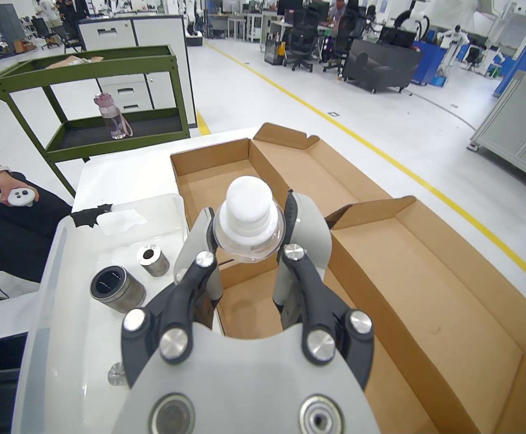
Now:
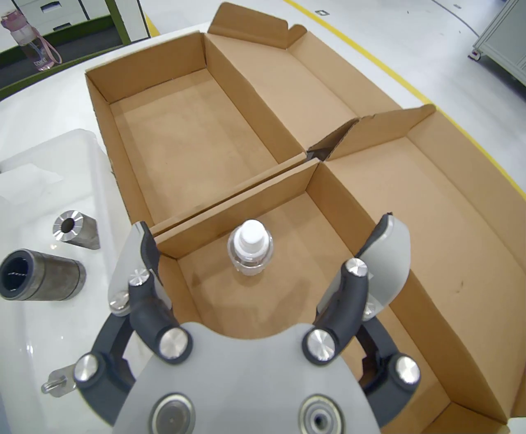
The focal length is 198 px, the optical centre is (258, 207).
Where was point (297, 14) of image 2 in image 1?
[314, 115]
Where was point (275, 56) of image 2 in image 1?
[298, 155]
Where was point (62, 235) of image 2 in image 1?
[143, 260]
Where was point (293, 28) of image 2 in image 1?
[310, 137]
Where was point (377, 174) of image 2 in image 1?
[369, 242]
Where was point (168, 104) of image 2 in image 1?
[220, 180]
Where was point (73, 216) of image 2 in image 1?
[154, 249]
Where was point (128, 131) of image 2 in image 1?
[191, 196]
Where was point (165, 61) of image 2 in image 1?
[223, 153]
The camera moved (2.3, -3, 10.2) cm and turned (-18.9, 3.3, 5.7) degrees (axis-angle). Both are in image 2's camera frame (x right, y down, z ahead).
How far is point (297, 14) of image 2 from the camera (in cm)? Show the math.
Match in image 1: (314, 115)
Lens distortion: too large to triangulate
Estimated depth ≈ 165.0 cm
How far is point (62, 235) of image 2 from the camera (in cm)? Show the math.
Match in image 1: (143, 260)
Lens distortion: too large to triangulate
Estimated depth ≈ 21.1 cm
